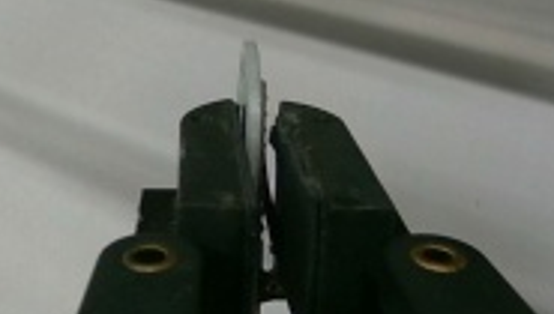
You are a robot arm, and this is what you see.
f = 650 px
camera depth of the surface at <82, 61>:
0.21 meters
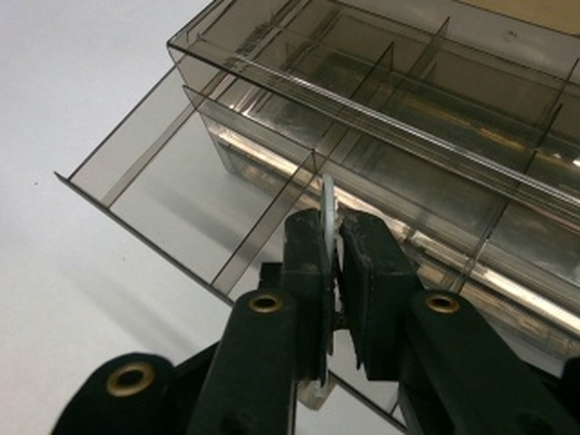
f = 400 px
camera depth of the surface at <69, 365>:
0.22 meters
